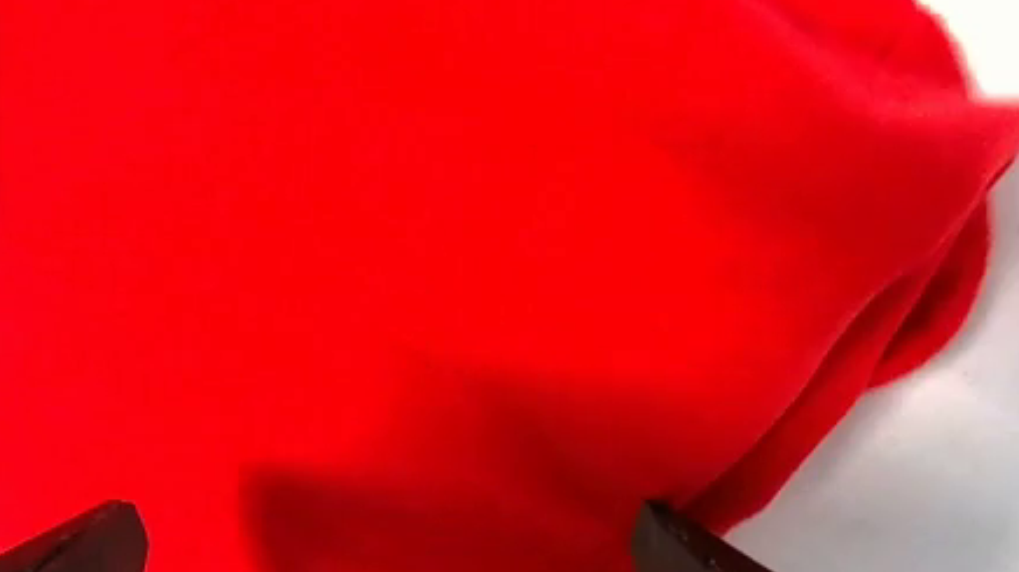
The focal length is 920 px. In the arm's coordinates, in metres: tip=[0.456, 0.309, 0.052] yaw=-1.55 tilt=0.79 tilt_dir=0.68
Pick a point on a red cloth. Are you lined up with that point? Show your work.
Red cloth: pixel (463, 201)
Going straight down, the gripper lands at: (434, 494)
Gap right in the picture ≈ 0.005 m
Gap up in the picture ≈ 0.050 m
Picture right, in the arm's axes = (cos(yaw), sin(yaw)) = (cos(-1.55), sin(-1.55)) = (0.021, -1.000)
Picture up, in the arm's axes = (-sin(yaw), cos(yaw)) = (1.000, 0.021)
Move = gap right · picture right + gap up · picture up = 0.005 · (0.021, -1.000) + 0.050 · (1.000, 0.021) = (0.050, -0.004) m
New position = tip + move = (0.456, 0.309) + (0.050, -0.004) = (0.506, 0.305) m
Length of the move = √(0.050² + (-0.004)²) = 0.050 m
Lined up (within 0.02 m)? 0.050 ≥ 0.02, so no
